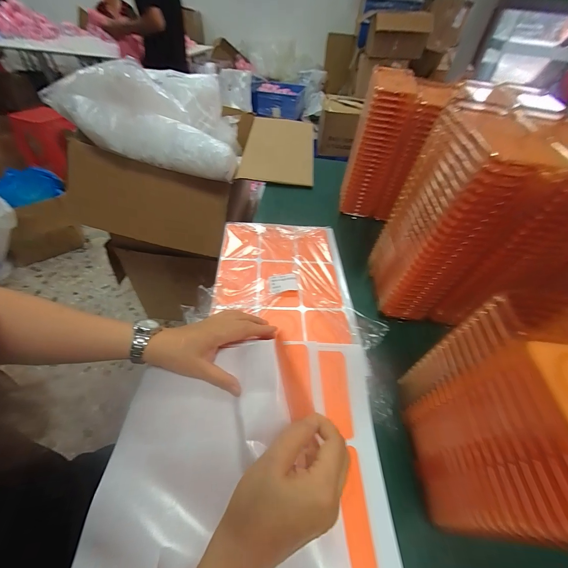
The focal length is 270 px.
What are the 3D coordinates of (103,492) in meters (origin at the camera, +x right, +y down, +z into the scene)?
(-0.177, 0.205, 0.267)

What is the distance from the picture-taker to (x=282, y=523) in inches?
7.68

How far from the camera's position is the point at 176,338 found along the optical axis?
1.155 feet

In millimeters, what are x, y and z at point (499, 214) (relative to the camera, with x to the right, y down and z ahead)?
(241, -78, 305)

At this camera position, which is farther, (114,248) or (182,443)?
(114,248)

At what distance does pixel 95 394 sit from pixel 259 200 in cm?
101.8

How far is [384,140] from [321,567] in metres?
0.642

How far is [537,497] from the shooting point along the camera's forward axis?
17.4 cm

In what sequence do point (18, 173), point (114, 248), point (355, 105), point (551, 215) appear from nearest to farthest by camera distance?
point (551, 215) → point (114, 248) → point (18, 173) → point (355, 105)

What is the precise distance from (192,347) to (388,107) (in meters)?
0.527

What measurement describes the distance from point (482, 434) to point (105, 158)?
92.8 centimetres

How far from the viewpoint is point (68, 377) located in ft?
3.676

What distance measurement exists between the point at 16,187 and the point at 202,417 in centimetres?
185.7

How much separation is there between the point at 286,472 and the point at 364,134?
57.8cm

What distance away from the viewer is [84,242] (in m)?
1.655

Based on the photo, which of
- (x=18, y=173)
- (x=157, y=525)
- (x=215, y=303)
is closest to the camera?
(x=157, y=525)

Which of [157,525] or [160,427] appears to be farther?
[160,427]

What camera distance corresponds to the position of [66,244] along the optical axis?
1608 mm

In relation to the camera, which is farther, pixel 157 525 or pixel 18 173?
pixel 18 173

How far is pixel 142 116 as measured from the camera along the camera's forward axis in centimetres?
64.8

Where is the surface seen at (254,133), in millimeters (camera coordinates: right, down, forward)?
(-105, -541, 983)

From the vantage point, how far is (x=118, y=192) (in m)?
0.794

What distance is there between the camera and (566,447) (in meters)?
0.166
